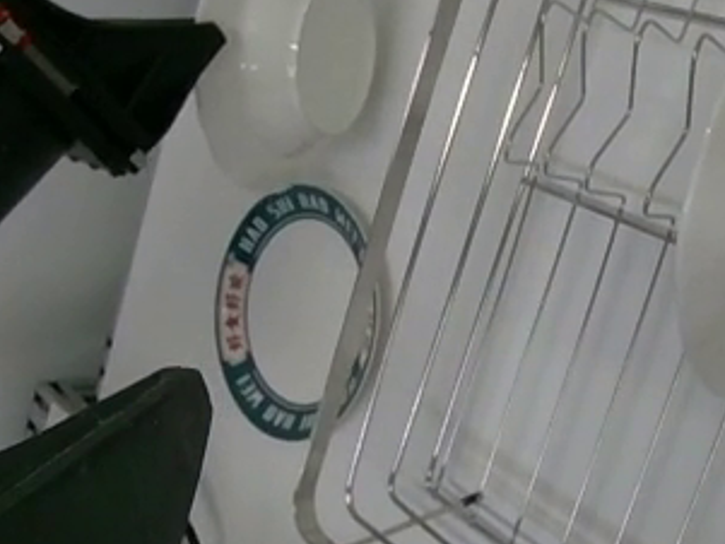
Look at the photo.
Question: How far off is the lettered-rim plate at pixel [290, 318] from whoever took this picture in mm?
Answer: 698 mm.

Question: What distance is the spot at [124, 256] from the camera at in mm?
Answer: 1006 mm.

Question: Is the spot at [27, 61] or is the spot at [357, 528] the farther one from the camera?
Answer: The spot at [357, 528].

